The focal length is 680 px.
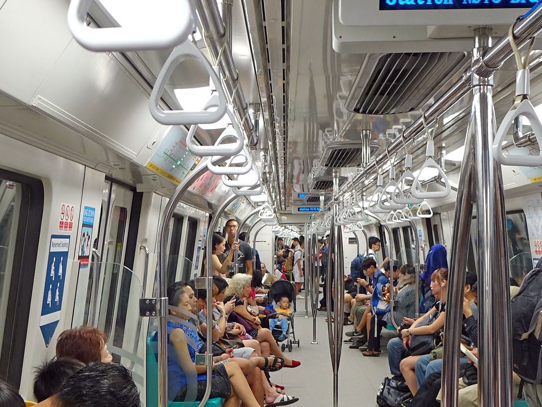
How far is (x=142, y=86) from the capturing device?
4556mm

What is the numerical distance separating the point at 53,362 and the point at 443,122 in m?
3.92

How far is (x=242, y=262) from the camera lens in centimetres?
1518

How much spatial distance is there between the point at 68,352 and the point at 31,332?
113 cm

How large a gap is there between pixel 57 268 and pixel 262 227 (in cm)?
1993

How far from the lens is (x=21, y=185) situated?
4480 millimetres

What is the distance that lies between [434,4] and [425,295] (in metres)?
7.05

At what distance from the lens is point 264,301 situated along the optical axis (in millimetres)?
12505

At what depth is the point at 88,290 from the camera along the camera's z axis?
4819mm

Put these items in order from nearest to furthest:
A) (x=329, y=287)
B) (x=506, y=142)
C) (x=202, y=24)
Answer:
(x=202, y=24) → (x=506, y=142) → (x=329, y=287)

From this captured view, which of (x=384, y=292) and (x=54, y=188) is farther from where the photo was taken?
(x=384, y=292)

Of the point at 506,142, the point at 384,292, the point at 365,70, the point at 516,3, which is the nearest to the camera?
the point at 516,3

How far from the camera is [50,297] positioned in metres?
4.49

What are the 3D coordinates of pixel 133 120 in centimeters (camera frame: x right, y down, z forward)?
(-94, -55, 474)

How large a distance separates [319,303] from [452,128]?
1175 centimetres

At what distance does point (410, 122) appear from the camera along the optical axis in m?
5.46

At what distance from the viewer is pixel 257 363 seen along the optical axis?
21.6 ft

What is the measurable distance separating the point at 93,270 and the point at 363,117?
2469mm

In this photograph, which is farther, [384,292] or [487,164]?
[384,292]

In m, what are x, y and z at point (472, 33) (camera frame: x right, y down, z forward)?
(0.65, -0.54, 2.26)

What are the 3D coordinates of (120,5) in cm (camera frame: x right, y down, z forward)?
(-66, -86, 311)

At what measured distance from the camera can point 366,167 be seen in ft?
21.0

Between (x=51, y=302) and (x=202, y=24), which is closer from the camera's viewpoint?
(x=202, y=24)
